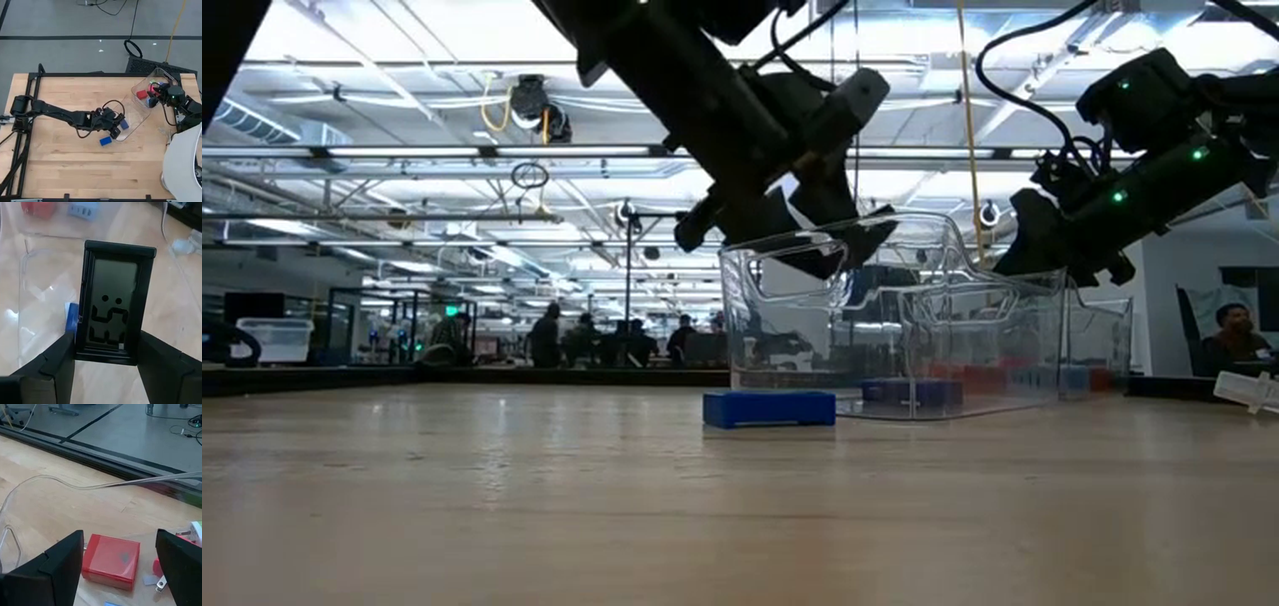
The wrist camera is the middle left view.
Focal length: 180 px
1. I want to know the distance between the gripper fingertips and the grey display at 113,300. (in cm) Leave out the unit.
2.5
